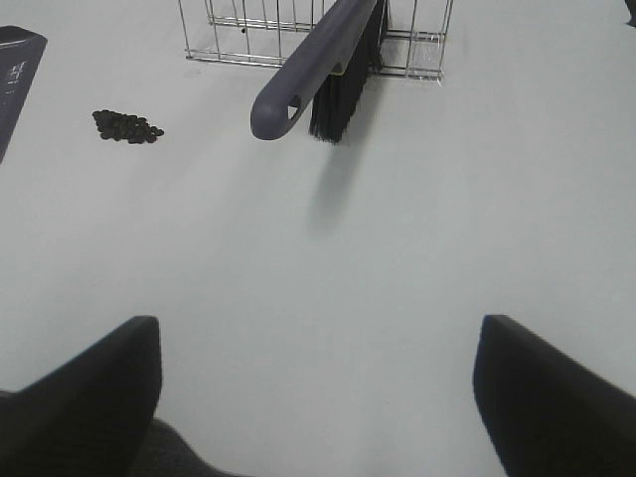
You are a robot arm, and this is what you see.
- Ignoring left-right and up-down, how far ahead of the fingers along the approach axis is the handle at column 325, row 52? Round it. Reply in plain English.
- Approx. 32 centimetres.
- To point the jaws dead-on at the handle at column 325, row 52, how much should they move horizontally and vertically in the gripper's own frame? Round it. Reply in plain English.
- Slide 1 centimetre right and 6 centimetres up.
